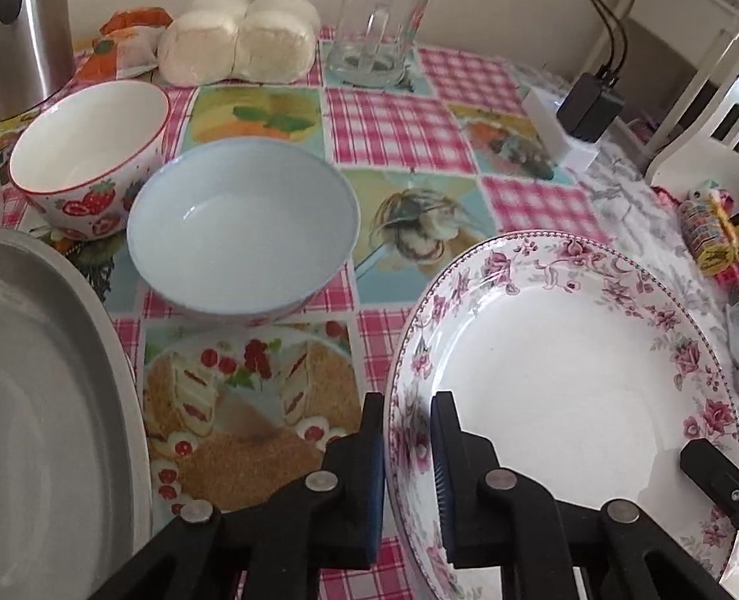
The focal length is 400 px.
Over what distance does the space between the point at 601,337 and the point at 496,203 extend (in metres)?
0.17

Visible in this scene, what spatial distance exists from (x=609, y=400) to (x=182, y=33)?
0.40 m

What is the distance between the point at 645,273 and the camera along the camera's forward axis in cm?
16.3

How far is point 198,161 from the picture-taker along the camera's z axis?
19.8cm

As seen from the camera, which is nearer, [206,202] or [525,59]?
[206,202]

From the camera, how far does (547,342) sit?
16.2 cm

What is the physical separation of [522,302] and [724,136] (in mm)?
557

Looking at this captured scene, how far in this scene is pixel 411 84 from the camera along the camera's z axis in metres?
0.39

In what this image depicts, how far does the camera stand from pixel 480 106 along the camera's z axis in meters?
0.39

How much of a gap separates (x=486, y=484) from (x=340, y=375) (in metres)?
0.14

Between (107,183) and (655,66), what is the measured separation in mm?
862

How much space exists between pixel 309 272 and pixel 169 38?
0.27 metres

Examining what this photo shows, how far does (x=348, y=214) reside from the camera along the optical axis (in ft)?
0.65

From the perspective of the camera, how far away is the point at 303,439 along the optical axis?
18.5cm

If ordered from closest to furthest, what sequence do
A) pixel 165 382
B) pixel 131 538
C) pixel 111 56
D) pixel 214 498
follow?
pixel 131 538, pixel 214 498, pixel 165 382, pixel 111 56

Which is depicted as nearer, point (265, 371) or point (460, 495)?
point (460, 495)

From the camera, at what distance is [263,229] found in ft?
0.69

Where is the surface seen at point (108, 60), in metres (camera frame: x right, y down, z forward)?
(-0.257, -0.227, 0.273)

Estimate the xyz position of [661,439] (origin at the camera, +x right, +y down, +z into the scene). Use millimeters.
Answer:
(138, 68, 146)

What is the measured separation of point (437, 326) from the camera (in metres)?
0.14

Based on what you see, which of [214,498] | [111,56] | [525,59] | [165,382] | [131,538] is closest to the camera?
[131,538]

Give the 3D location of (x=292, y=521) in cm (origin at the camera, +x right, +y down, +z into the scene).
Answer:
(-1.5, 4.1, 6.5)

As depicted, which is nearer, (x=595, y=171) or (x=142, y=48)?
(x=142, y=48)
